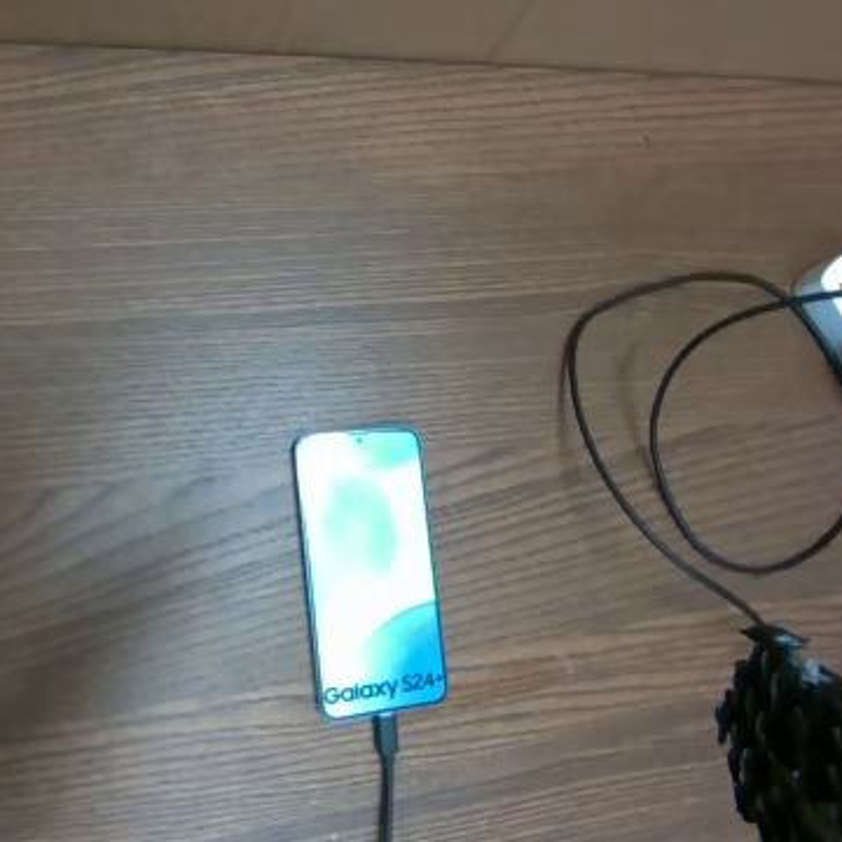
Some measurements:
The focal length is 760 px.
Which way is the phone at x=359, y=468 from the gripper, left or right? right
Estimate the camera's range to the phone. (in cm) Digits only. 43.6
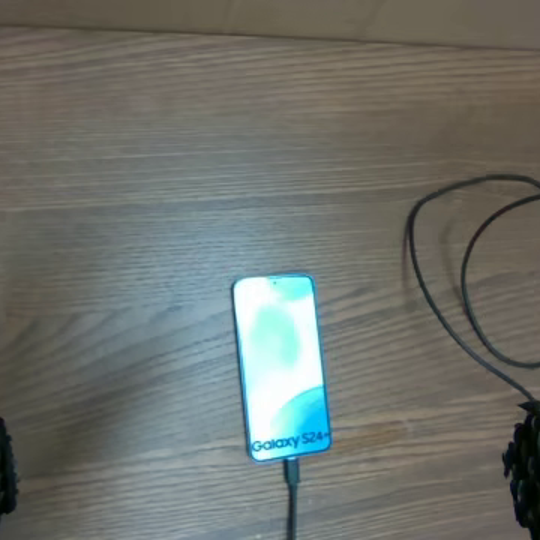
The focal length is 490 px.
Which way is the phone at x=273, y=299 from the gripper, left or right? right
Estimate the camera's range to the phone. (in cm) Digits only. 43.6
